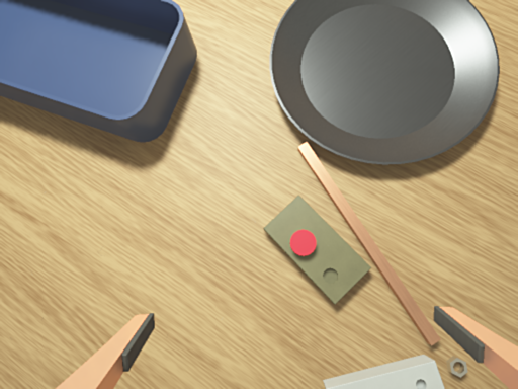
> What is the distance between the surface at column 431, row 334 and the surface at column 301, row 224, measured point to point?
roughly 174 millimetres
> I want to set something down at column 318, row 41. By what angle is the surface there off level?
roughly 0 deg
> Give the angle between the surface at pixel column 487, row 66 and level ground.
roughly 31 deg
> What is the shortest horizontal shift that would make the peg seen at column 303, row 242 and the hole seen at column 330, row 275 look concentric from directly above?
roughly 46 millimetres
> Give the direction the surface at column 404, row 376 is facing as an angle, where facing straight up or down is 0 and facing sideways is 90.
roughly 0 deg
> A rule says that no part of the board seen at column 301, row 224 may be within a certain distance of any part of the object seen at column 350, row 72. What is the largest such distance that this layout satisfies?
roughly 62 millimetres
